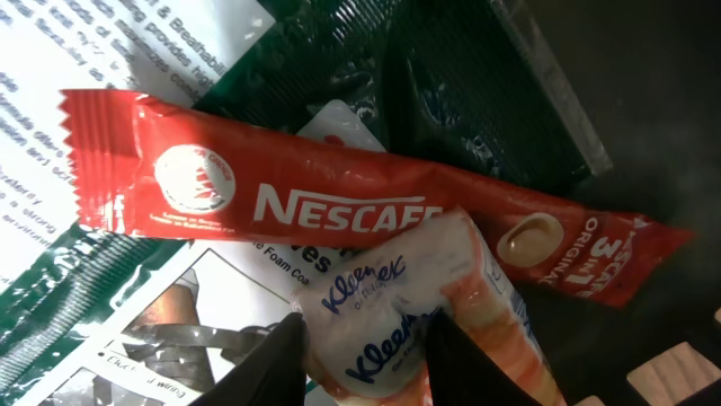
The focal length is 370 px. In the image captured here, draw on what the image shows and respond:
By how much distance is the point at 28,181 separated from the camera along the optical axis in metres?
0.078

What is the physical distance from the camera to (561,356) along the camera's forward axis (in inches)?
4.57

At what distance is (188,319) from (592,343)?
120mm

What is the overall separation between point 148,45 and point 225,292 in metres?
0.059

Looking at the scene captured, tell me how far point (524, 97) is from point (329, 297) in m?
0.067

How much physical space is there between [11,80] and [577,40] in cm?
12.1

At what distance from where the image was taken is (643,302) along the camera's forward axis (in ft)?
0.368

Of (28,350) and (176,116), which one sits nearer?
(176,116)

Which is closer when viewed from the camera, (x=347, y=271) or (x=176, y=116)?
(x=176, y=116)

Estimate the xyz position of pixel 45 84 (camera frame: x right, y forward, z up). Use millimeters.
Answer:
(-63, 72, 24)

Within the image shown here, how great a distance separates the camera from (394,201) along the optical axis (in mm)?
83

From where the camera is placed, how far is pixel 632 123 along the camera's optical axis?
94 millimetres

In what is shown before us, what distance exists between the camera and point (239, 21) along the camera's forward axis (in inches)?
2.91

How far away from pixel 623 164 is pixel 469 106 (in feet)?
0.158

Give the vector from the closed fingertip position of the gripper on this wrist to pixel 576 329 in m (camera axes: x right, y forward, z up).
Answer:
(0.067, 0.018, -0.006)

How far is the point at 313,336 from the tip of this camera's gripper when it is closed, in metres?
0.015

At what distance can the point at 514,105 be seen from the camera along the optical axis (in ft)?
0.290

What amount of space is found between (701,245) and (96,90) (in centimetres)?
15.7

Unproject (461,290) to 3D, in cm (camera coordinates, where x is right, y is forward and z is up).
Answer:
(2.2, 8.4, -2.0)

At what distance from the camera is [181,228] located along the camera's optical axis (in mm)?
77

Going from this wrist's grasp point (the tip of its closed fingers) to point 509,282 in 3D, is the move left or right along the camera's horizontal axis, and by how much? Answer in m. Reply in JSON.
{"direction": "right", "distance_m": 0.038}

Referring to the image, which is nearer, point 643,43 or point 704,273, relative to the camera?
point 643,43

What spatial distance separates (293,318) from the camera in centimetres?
8.8

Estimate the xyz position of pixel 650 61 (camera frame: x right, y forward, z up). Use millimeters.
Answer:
(69, 87, 34)

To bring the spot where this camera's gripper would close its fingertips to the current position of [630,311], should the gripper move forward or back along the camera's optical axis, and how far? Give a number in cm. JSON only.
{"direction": "forward", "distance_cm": 1.8}
